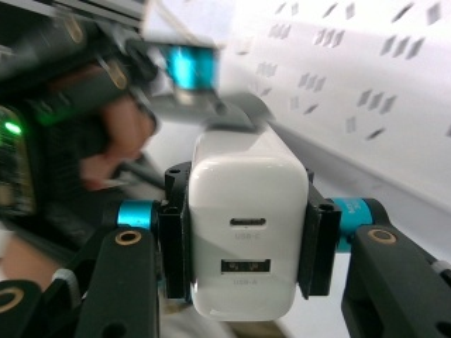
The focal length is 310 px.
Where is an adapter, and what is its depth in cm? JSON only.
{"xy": [248, 179], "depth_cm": 7.4}
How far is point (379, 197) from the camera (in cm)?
16.7
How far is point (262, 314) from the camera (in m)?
0.087
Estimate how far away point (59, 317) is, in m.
0.060
